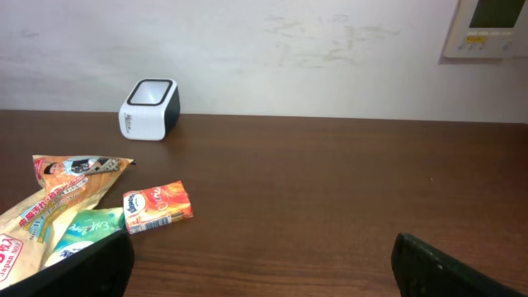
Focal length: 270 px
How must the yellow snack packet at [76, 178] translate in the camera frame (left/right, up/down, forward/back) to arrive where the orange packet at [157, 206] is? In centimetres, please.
Right by 10.0 centimeters / down by 3.3 centimeters / back by 0.2 centimeters

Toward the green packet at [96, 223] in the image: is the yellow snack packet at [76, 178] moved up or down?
Down

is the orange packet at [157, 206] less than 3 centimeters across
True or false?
False

